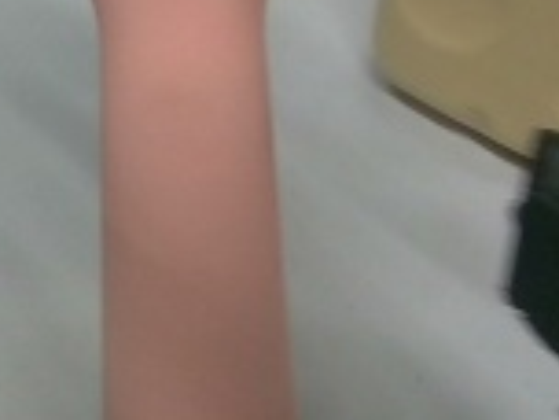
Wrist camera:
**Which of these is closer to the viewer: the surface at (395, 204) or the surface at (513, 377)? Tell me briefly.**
It's the surface at (513, 377).

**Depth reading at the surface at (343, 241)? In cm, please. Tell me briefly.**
23.5cm.

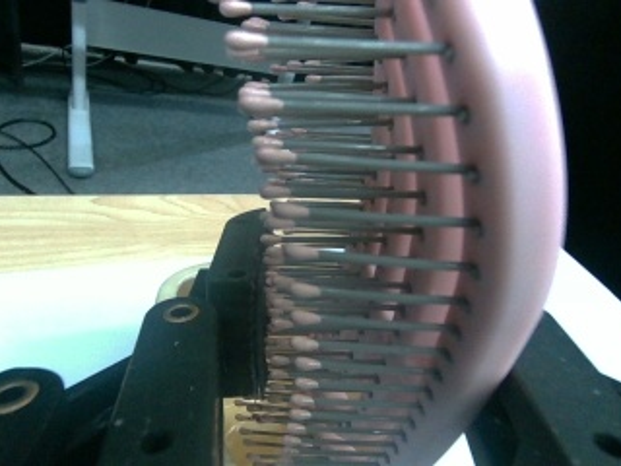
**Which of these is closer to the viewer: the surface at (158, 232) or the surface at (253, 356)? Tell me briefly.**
It's the surface at (253, 356).

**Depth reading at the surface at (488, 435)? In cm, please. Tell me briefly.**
6.8cm.

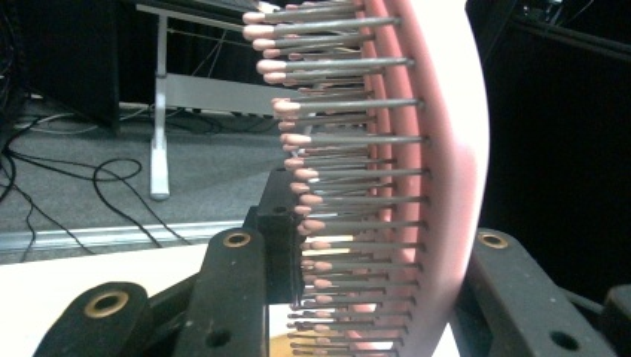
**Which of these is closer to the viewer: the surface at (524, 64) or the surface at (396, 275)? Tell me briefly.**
It's the surface at (396, 275).

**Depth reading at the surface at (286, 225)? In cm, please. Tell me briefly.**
8.2cm.

